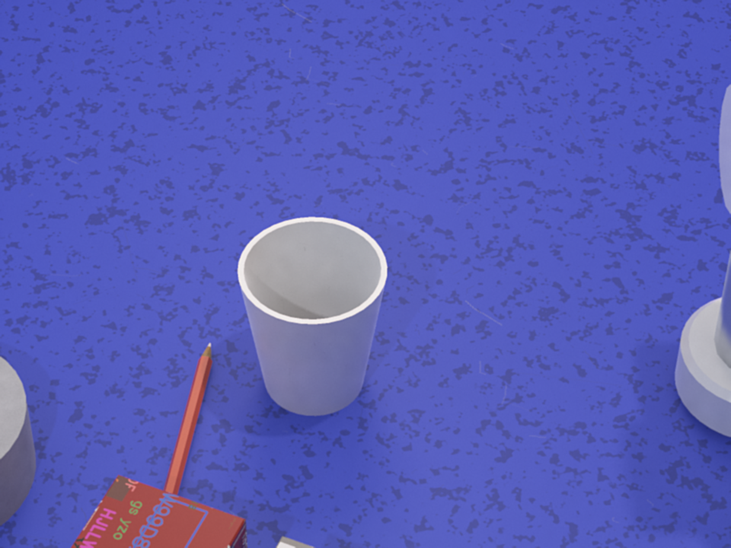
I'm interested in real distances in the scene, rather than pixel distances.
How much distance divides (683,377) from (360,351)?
180mm

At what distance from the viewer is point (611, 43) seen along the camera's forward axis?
136.7 centimetres

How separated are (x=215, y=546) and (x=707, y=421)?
0.989ft

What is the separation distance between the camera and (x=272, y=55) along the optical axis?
135.6 centimetres

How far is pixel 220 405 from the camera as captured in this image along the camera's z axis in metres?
1.15

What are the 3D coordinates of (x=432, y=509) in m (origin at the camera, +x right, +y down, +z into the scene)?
(0.036, 0.125, 1.095)

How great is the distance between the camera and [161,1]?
139.5cm

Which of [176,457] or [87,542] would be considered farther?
[176,457]

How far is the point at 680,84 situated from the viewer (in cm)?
133.9

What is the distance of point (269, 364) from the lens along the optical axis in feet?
3.67

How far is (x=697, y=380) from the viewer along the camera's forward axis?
3.671 feet

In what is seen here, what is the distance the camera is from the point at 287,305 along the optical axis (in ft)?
3.78

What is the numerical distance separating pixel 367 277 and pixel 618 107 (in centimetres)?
27.8

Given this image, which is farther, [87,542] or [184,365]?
[184,365]

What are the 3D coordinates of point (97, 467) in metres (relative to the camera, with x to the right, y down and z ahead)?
(-0.145, 0.104, 1.113)

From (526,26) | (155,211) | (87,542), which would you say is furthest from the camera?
(526,26)

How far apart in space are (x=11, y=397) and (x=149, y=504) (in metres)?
0.13
